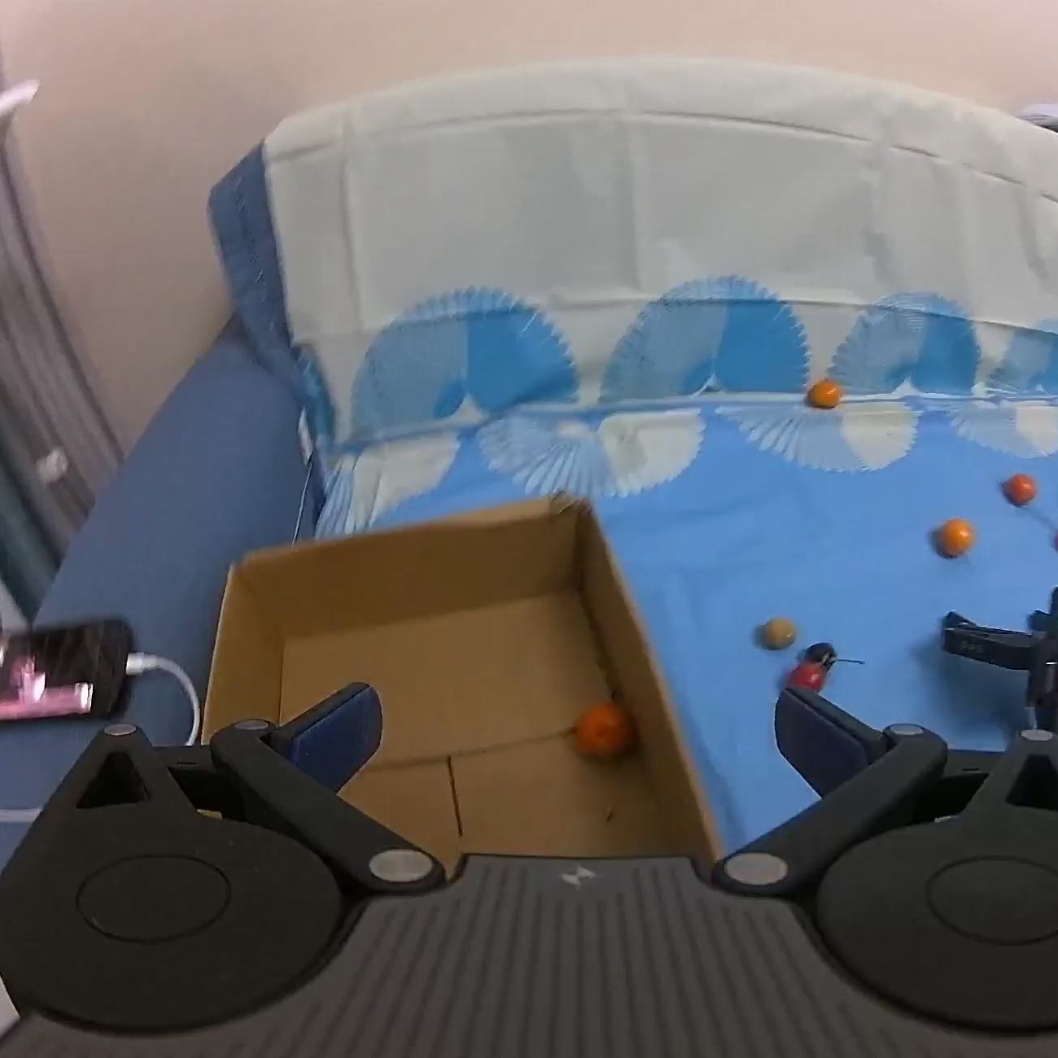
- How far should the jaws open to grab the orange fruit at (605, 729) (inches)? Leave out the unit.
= 1.5
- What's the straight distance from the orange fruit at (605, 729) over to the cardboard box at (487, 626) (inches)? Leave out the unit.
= 5.4
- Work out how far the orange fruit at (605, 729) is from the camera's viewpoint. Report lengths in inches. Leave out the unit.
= 14.4
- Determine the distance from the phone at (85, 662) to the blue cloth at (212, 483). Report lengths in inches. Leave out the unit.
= 8.9
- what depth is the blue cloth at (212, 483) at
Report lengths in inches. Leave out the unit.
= 17.5
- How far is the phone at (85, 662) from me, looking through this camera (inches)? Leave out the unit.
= 10.1
